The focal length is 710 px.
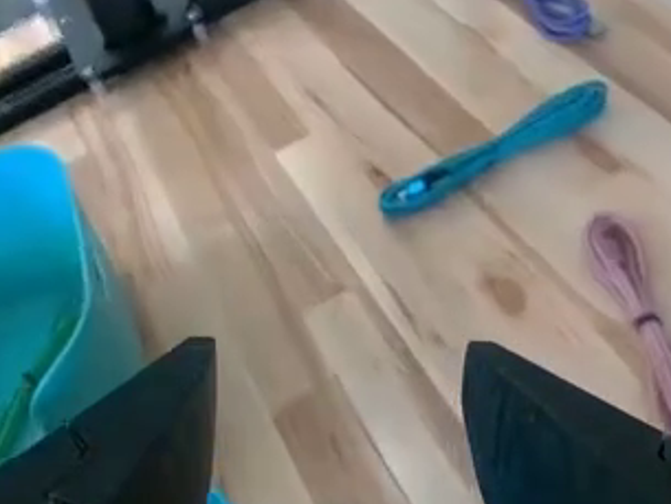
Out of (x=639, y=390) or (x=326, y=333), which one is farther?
(x=326, y=333)

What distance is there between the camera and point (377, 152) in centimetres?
51.6

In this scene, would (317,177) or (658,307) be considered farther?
(317,177)

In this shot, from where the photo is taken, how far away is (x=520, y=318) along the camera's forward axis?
0.41 metres

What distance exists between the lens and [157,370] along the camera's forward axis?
0.09 metres

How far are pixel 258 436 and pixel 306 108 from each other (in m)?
0.27

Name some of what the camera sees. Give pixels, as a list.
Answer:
- green cable (3, 434)

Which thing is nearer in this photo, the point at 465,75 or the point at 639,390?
the point at 639,390

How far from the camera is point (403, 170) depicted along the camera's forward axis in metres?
0.50

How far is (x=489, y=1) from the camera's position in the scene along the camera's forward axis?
59.3cm

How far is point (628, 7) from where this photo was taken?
0.55 m

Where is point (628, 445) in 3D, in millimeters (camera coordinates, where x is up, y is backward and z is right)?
(-20, -74, 29)

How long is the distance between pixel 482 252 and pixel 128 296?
0.24 meters

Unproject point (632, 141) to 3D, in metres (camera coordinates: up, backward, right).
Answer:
(0.070, -0.468, 0.188)

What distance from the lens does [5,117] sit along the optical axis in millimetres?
644

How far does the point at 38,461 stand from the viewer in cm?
6.5

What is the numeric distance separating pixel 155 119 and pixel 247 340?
255mm
